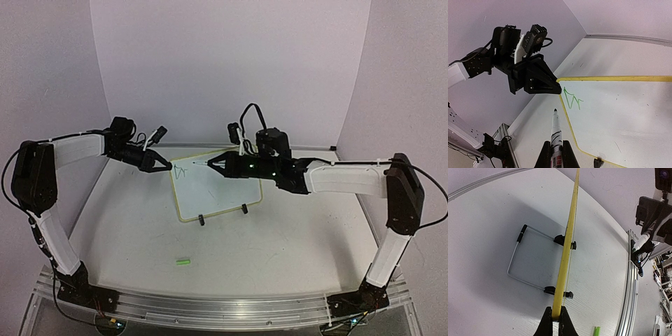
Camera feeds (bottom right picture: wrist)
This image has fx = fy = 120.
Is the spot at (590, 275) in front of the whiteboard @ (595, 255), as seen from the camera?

Yes.

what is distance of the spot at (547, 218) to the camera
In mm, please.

Depth: 398 mm.

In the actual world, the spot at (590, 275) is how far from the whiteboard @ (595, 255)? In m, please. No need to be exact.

About 0.09 m.

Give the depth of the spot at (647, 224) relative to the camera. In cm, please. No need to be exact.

Looks like 13 cm.

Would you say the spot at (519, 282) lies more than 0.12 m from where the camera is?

Yes.

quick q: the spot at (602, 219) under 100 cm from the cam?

Yes.

